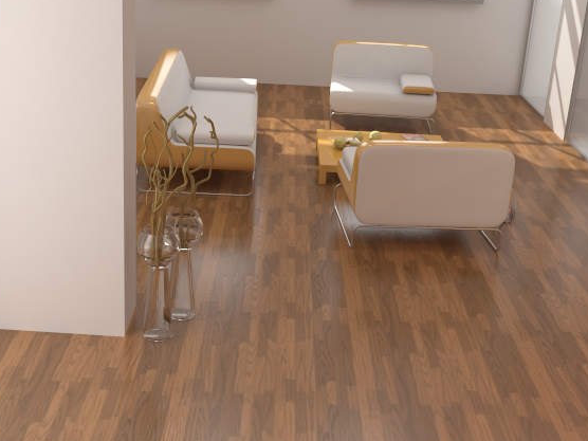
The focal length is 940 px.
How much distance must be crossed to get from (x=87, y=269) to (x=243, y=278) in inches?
43.4

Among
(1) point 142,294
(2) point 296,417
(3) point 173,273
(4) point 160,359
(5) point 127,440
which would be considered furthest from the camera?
(1) point 142,294

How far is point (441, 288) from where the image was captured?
5.22 metres

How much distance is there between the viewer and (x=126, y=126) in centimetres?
416

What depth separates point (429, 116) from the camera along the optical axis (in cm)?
898

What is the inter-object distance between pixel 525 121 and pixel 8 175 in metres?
6.00

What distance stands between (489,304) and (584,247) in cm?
119

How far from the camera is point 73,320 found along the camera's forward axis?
441 cm

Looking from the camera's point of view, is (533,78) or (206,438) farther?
(533,78)

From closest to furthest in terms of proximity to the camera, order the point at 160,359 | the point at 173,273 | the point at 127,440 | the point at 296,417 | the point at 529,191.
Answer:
the point at 127,440 → the point at 296,417 → the point at 160,359 → the point at 173,273 → the point at 529,191

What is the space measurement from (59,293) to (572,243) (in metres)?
3.28

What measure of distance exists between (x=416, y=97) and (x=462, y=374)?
427cm

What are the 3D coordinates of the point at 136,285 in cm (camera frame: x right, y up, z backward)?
(-85, -35, -500)

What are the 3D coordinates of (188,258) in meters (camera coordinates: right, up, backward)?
(-0.52, -0.19, -4.57)

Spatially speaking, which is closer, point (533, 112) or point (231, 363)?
point (231, 363)

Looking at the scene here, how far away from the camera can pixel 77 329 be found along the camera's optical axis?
4.42 meters

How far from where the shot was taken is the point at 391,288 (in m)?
5.18

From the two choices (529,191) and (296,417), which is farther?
(529,191)

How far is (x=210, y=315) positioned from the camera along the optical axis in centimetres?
471

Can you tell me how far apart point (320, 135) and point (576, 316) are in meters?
3.07

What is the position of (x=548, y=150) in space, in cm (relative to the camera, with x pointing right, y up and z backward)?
(212, 58, -806)

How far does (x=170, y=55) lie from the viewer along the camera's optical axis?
7.71m

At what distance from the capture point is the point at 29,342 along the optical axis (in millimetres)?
4315
